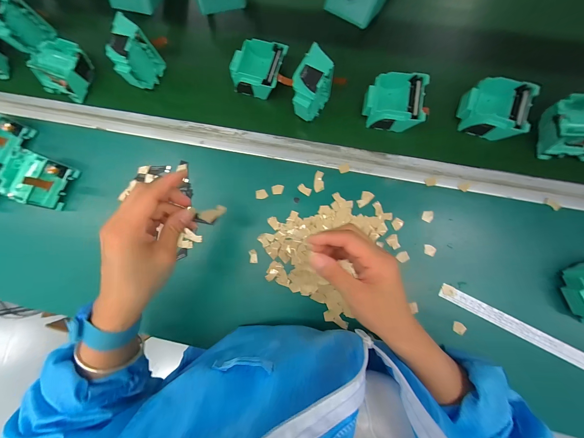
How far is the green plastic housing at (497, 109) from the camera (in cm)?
35.7
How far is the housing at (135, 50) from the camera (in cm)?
38.8
